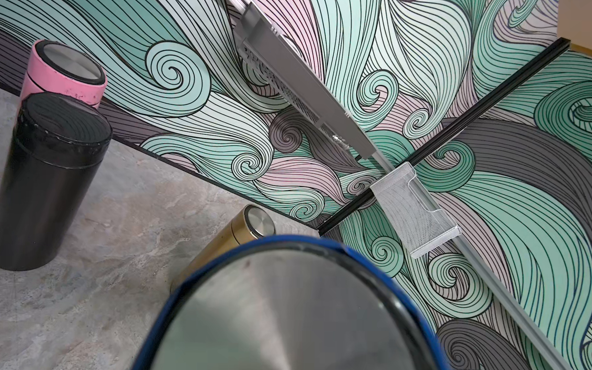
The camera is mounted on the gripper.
Q: How far does the camera sit from the spot at pixel (461, 90)?
A: 73.6 cm.
Q: Please report the distance between the lens and the spot at pixel (306, 163).
A: 78.3 cm.
Q: what's the gap in depth from the spot at pixel (194, 228) to the spot at pixel (192, 148)
A: 10.6 cm.
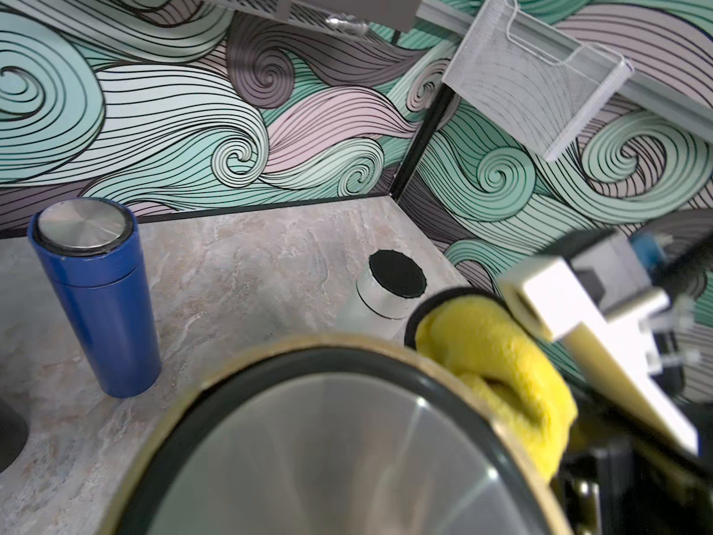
Q: How far does the camera sit from the spot at pixel (612, 476)?
A: 13.1 cm.
Q: Please report the distance between the lens and the spot at pixel (383, 251).
A: 30.5 cm.
Q: what's the gap in depth from the spot at pixel (628, 127) to the spot at pixel (390, 95)
A: 14.0 cm.
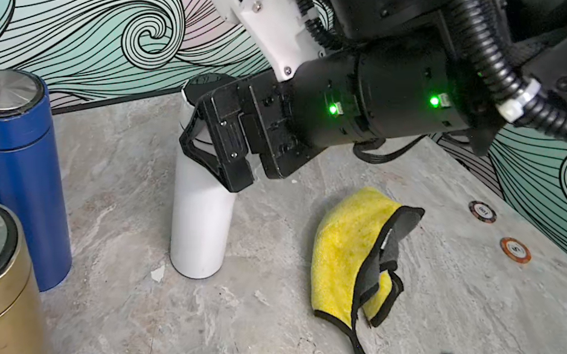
Q: How far does the camera sit from the spot at pixel (130, 93)?
A: 70.5 cm.
Q: Please report the distance between the lens and the spot at pixel (483, 98).
A: 21.1 cm.
Q: what's the gap in depth from the spot at pixel (16, 171) to the spot at pixel (139, 73)
A: 38.5 cm.
